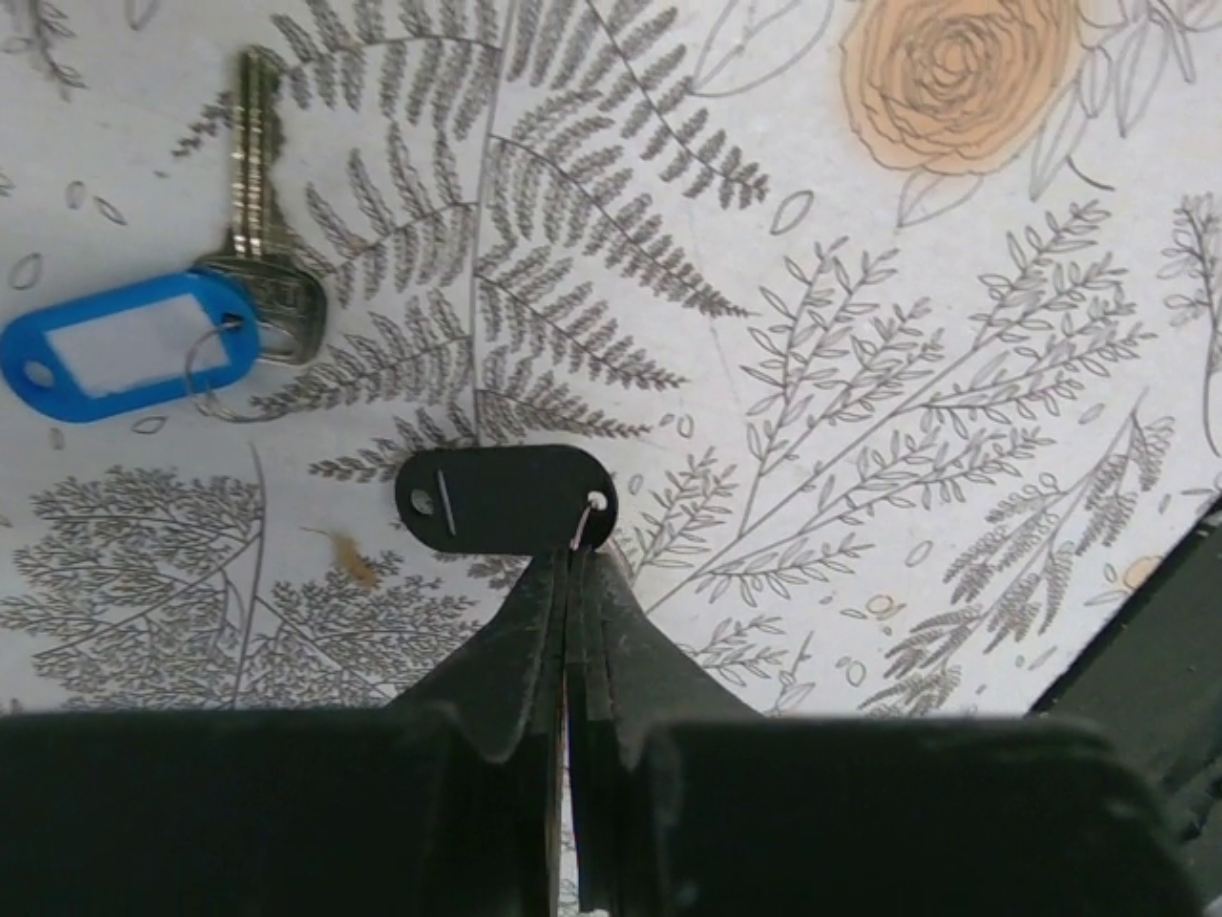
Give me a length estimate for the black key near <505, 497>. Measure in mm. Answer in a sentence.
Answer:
The overall length of the black key near <505, 497> works out to 46 millimetres.
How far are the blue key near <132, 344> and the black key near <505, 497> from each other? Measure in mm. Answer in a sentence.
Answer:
A straight line from the blue key near <132, 344> to the black key near <505, 497> would be 74 millimetres long.
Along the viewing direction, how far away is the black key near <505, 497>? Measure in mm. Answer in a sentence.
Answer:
The camera is separated from the black key near <505, 497> by 168 millimetres.
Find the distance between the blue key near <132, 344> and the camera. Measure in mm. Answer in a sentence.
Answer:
The blue key near <132, 344> has a depth from the camera of 149 millimetres.
